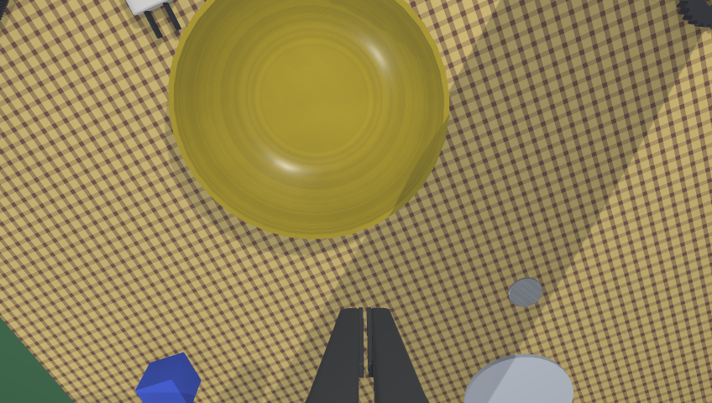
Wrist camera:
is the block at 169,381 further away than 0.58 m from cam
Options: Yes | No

No

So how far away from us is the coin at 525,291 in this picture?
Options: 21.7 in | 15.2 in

15.2 in

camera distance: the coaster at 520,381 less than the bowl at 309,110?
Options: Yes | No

No

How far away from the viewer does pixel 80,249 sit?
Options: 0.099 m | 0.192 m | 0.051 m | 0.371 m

0.371 m

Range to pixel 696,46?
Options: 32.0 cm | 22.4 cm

32.0 cm

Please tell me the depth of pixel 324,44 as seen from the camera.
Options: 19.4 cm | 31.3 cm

31.3 cm

